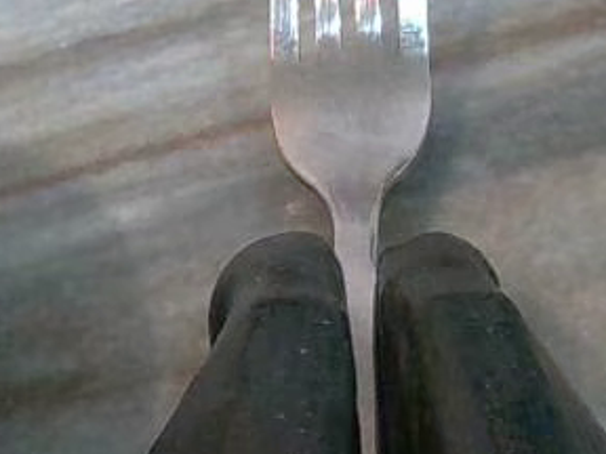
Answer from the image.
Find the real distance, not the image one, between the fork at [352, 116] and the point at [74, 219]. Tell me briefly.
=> Just about 4.9 cm.
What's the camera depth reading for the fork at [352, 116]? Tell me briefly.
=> Roughly 13.6 cm from the viewpoint.
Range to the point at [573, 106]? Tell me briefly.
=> It's about 12.8 cm away.
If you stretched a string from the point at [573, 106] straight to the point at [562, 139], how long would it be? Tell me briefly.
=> ~0.7 cm
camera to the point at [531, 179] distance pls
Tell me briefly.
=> Looks like 12.1 cm.
